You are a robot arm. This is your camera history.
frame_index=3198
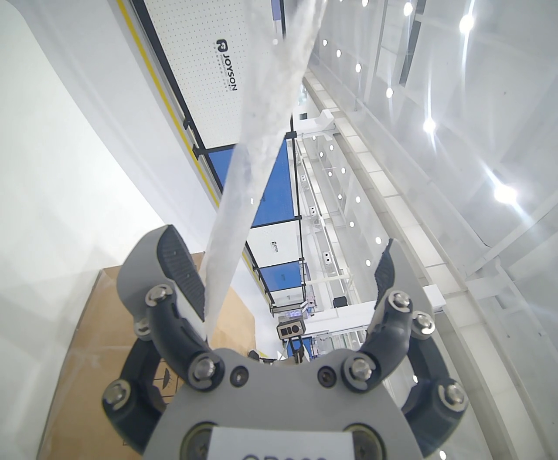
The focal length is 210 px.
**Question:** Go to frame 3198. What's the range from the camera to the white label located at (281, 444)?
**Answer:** approx. 0.05 meters

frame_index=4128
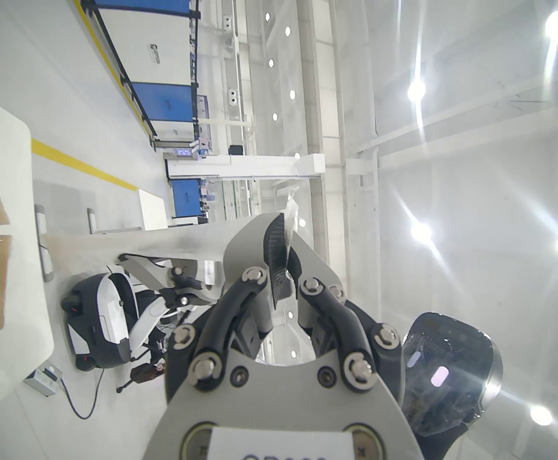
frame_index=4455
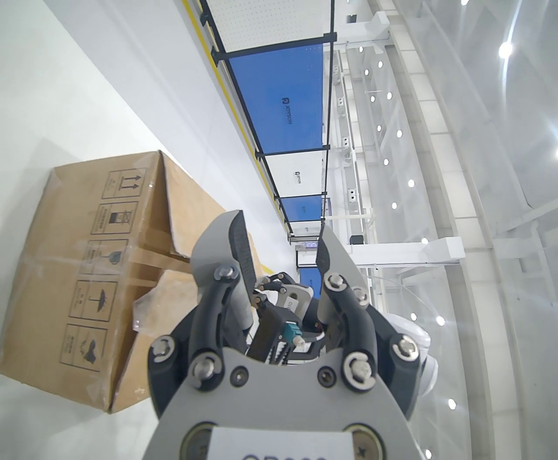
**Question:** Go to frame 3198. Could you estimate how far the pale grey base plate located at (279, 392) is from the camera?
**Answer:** approx. 0.06 meters

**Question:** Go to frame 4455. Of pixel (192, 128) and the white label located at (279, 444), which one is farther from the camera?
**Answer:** pixel (192, 128)

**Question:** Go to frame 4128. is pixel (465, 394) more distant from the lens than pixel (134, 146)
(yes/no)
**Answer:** no

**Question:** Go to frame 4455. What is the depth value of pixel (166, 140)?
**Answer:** approx. 1.30 meters

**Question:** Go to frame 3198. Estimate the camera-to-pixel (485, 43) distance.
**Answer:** approx. 3.49 meters

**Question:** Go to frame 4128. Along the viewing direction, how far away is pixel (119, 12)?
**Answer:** approx. 1.87 meters

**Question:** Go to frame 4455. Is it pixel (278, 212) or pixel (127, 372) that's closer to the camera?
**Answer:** pixel (127, 372)

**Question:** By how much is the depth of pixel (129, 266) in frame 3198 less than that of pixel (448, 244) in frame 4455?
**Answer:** 4.43 meters

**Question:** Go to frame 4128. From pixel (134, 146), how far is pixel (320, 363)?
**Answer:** approx. 4.47 meters

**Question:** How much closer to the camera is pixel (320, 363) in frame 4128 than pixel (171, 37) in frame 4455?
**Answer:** 1.27 meters

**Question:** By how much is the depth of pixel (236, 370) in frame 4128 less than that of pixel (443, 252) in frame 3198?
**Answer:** 5.20 meters

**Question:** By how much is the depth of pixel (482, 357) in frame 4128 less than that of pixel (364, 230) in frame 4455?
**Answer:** 6.65 meters

